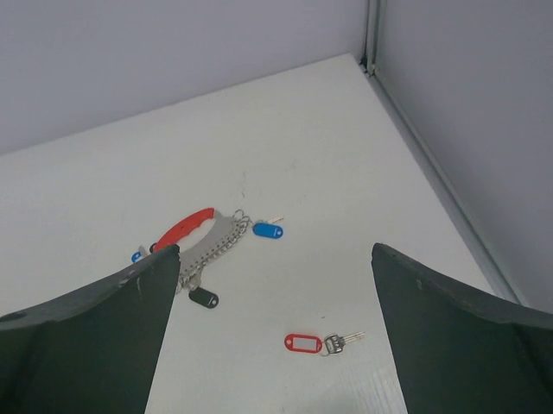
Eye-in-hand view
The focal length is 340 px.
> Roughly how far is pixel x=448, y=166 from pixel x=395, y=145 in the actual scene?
About 9.4 cm
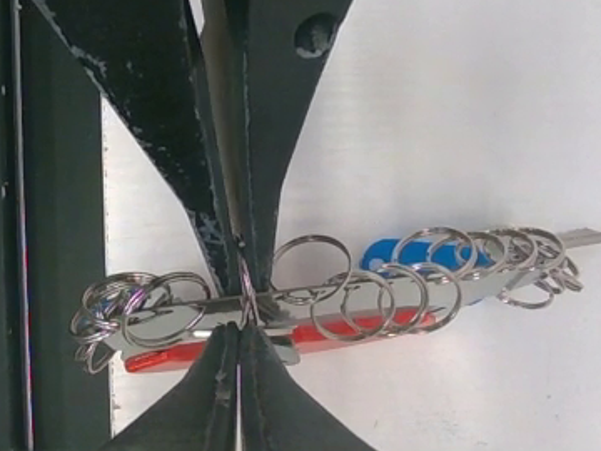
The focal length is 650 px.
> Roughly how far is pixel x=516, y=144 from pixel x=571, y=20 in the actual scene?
About 5.4 cm
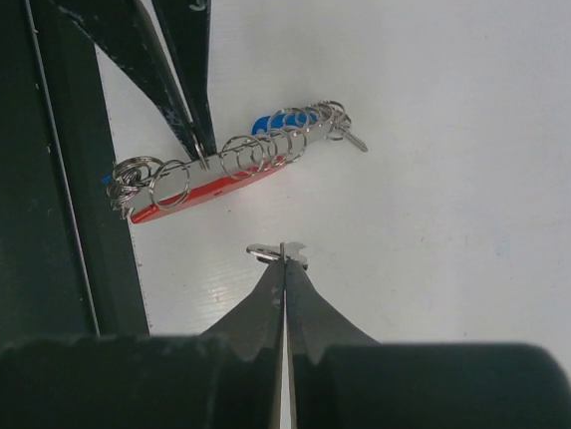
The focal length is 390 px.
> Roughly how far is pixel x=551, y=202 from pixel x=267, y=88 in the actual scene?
About 28.0 cm
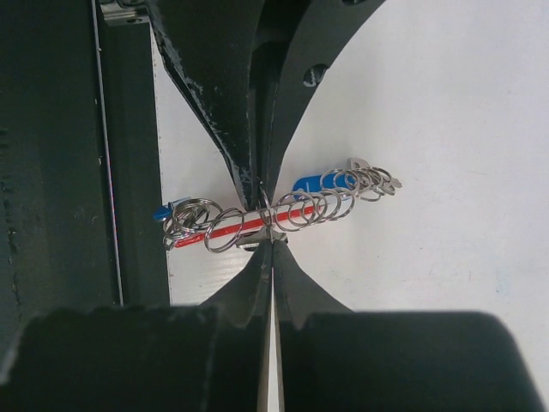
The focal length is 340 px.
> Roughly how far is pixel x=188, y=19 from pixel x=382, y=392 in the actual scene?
About 6.9 cm
